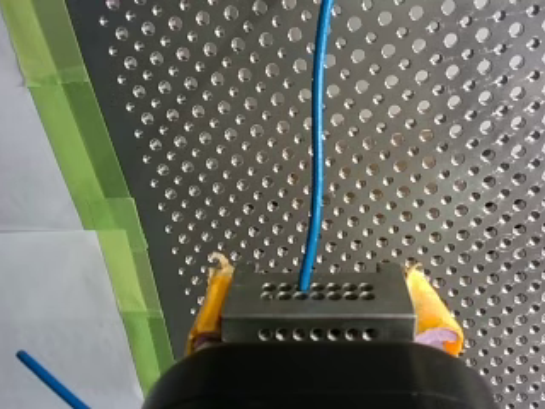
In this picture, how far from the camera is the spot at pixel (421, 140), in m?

~0.356 m

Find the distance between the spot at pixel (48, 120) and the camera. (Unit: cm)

~40.8 cm

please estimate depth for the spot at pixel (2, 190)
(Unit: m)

~0.442 m

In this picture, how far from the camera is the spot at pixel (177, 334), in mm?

~467 mm

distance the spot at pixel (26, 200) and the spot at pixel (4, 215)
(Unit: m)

~0.029 m

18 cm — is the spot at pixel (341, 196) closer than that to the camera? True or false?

false

